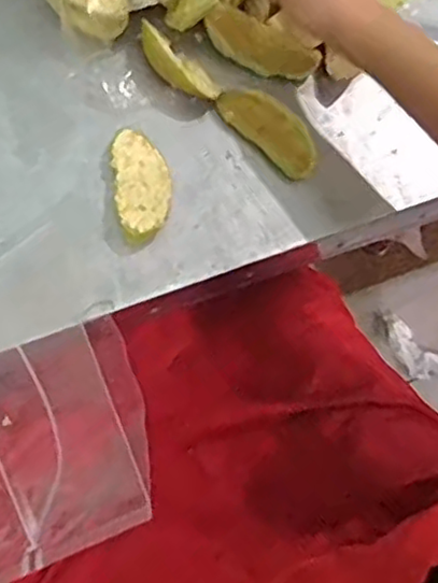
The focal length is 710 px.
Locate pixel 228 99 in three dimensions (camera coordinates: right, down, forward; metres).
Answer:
(0.008, -0.149, 0.542)

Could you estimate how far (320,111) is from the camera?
56.9 cm

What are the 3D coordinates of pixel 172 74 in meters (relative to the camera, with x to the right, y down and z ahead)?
(-0.035, -0.166, 0.529)

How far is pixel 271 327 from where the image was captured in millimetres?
607

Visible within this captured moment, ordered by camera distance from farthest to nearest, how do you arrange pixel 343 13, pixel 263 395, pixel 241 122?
1. pixel 263 395
2. pixel 241 122
3. pixel 343 13

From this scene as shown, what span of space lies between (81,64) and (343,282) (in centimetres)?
62.9

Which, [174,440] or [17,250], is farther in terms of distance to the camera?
[174,440]

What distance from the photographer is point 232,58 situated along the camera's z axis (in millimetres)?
555

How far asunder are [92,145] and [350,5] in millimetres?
209

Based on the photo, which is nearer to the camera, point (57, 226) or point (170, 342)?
point (57, 226)

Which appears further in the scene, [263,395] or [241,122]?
[263,395]

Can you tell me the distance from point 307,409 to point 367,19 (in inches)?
11.62

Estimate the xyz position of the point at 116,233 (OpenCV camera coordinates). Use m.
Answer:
(-0.075, -0.042, 0.514)

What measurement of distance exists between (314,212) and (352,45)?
12.7 centimetres

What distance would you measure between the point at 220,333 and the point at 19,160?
0.733ft

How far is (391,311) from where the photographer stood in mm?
1208

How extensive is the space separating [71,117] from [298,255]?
0.200 meters

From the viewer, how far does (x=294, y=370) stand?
595mm

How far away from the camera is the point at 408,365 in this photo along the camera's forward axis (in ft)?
3.979

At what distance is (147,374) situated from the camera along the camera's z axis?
2.023 feet

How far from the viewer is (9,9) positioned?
53.7 centimetres

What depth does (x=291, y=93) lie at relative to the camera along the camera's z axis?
0.563 metres

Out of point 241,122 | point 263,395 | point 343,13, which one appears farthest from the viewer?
point 263,395
